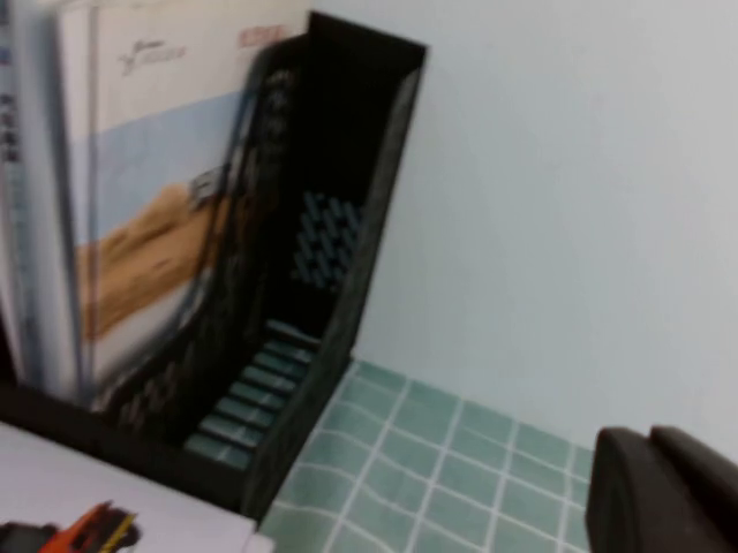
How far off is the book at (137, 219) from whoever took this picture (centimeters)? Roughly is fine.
37
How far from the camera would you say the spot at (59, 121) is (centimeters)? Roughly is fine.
31
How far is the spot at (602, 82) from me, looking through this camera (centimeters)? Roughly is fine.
45
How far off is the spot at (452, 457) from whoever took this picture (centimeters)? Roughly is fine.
53
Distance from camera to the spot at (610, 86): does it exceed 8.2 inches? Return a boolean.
true
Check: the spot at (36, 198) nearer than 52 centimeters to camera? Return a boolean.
true
